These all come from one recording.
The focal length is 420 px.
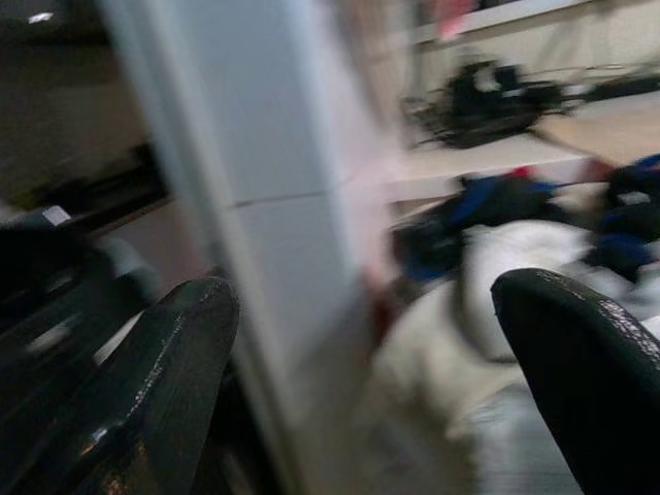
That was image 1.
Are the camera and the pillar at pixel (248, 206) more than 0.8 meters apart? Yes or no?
No
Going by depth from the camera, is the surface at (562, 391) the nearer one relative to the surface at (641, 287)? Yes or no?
Yes
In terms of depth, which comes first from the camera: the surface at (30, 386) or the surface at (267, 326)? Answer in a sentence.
The surface at (30, 386) is closer.
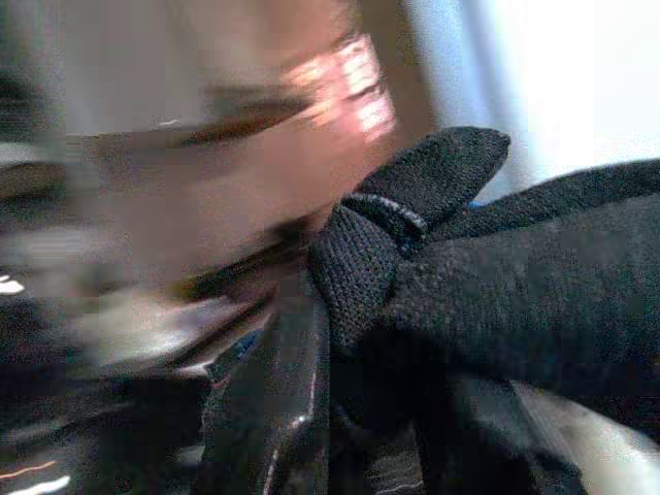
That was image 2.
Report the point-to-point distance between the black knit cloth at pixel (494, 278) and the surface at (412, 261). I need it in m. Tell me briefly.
Straight line: 0.017 meters.
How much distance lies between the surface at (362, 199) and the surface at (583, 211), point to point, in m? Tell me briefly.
About 0.041 meters apart.
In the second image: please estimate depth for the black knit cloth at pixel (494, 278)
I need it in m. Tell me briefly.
0.063 meters, roughly.
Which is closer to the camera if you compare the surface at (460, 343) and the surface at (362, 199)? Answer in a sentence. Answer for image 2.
The surface at (460, 343) is in front.
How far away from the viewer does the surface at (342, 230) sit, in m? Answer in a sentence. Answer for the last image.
It's about 0.083 meters away.
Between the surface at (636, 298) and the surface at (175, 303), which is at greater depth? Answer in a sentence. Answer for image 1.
I think the surface at (636, 298).
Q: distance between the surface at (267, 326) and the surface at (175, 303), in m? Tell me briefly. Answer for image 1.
Straight line: 0.486 meters.
